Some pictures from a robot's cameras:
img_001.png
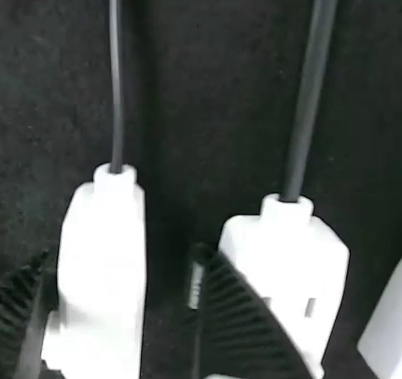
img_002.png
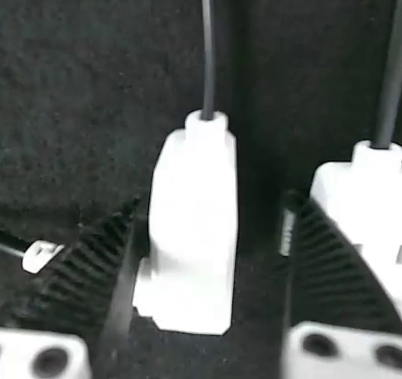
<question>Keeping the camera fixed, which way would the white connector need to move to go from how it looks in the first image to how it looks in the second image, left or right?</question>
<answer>right</answer>
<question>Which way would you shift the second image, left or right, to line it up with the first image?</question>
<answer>left</answer>
